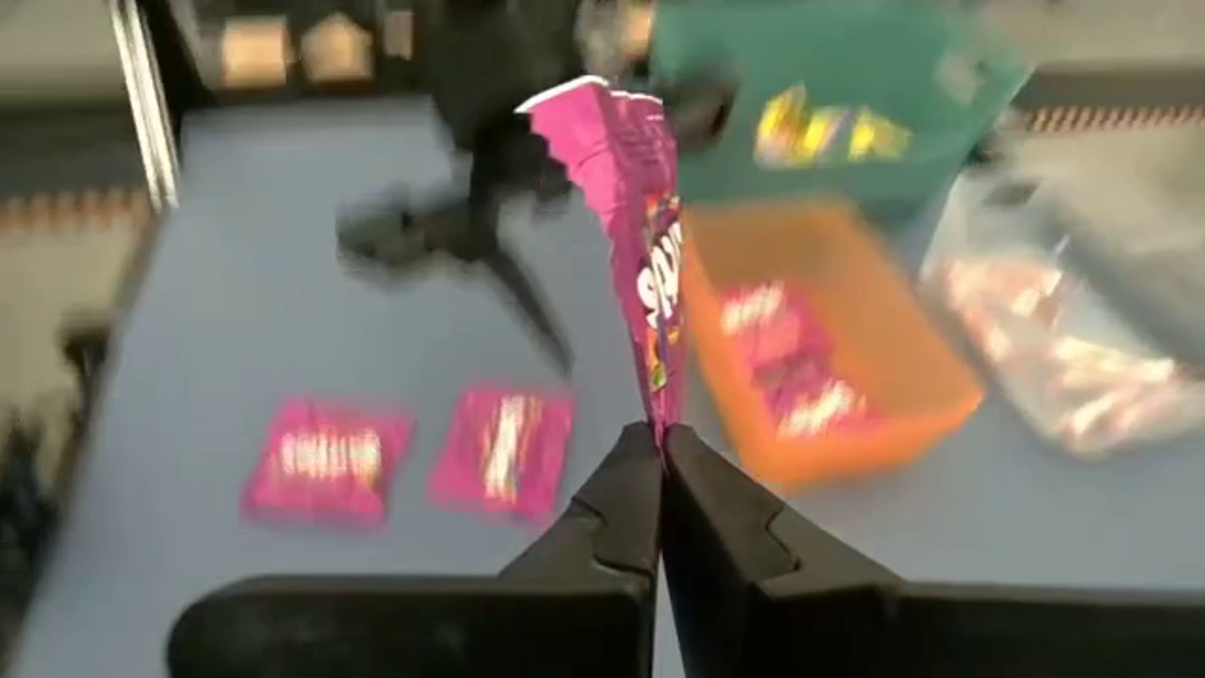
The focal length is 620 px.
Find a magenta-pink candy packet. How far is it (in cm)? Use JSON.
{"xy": [599, 123], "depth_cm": 9.6}
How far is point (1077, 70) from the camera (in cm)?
259.2
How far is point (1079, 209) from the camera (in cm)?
47.2
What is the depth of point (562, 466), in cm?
36.1
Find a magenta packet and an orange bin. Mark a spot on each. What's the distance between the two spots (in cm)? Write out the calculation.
Magenta packet: at (336, 449), depth ≈ 35.1 cm
Orange bin: at (801, 243), depth ≈ 44.7 cm
Offset in the image plane ≈ 32.6 cm
Depth offset = 44.7 − 35.1 = 9.6 cm
Straight-line distance = √(offset in the image plane² + depth offset²) = √(32.6² + 9.6²) = 34.0 cm
